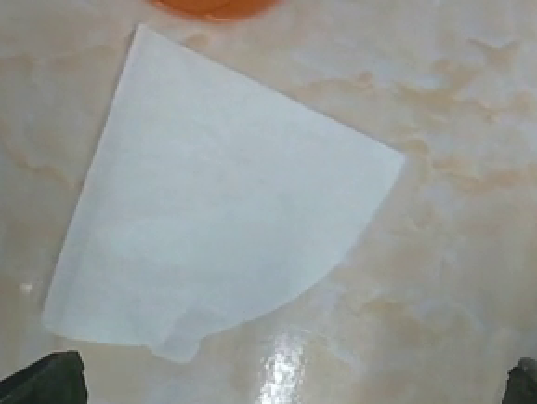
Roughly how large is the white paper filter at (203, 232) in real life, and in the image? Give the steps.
Physical span ≈ 10.8 cm
Edges: (149, 345), (272, 92)
Apparent span = √((272 - 149)² + (345 - 92)²) = 281 px
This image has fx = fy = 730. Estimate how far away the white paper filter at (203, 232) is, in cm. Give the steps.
Depth = focal length · physical span / apparent span = 730 · 10.8 / 281 = 28.1 cm
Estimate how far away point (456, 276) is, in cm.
31.6
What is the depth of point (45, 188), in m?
0.251
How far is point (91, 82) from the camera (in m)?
0.257
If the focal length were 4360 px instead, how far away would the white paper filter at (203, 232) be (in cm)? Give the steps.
Depth = focal length · physical span / apparent span = 4360 · 10.8 / 281 = 167.6 cm
